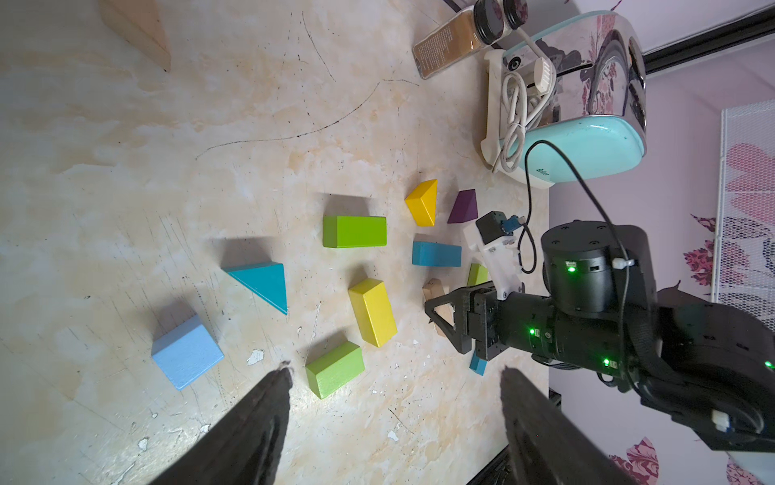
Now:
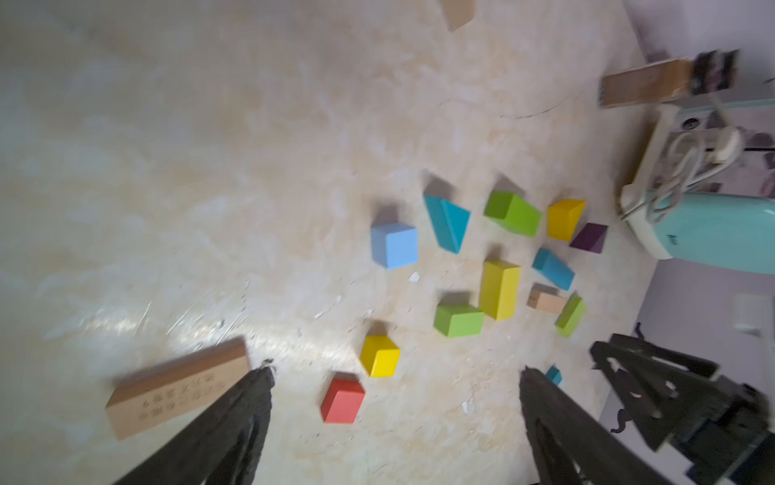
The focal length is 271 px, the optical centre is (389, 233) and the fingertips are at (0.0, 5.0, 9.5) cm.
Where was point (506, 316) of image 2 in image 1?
[392, 333]
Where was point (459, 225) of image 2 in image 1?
[270, 287]
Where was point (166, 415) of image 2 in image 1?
out of view
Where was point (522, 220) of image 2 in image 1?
[368, 233]
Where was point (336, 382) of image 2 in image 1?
out of view
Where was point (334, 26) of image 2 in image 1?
out of view
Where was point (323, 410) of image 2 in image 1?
out of view
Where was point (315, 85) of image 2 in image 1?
out of view
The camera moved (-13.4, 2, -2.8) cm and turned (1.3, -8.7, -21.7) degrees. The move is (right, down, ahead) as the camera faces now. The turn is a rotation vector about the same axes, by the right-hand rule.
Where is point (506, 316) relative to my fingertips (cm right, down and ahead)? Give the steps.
Match in image 1: (392, 333)
Lens distortion: small
Corrected for the turn = (392, 333) rotated by (-1.3, 8.7, 21.7) degrees = (394, 342)
Shift in x = 394 - 506 = -112 px
Pixels from centre = 394 - 389 = 5 px
Depth = (focal length × move right - pixels from centre × move ahead) / shift = (271 × (-13.4) - 5 × (-2.8)) / (-112) = (-3631.4 - (-14)) / (-112) = -3617.4 / (-112) = 32.3 cm
Right of the camera ≈ 14.0 cm
Down from the camera ≈ 9.3 cm
Offset = (right, down, depth) - fingertips = (14.0, 9.3, 32.3) - (0.0, 5.0, 9.5) = (14.0, 4.3, 22.8) cm
Is that point where the fingertips would close? no
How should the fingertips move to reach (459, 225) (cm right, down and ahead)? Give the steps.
Match in image 1: (270, 287)
Lens distortion: small
Corrected for the turn = (270, 287) rotated by (-1.3, 8.7, 21.7) degrees = (303, 252)
Shift in x = 303 - 459 = -156 px
Pixels from centre = 303 - 389 = -86 px
Depth = (focal length × move right - pixels from centre × move ahead) / shift = (271 × (-13.4) - (-86) × (-2.8)) / (-156) = (-3631.4 - 240.8) / (-156) = -3872.2 / (-156) = 24.8 cm
Right of the camera = (x - centre x) × depth / focal length = (459 - 389) × 24.8 / 271 = 6.4 cm
Down from the camera = (y - centre y) × depth / focal length = (225 - 233) × 24.8 / 271 = -0.7 cm
Offset = (right, down, depth) - fingertips = (6.4, -0.7, 24.8) - (0.0, 5.0, 9.5) = (6.4, -5.7, 15.3) cm
Is that point where the fingertips would close? no
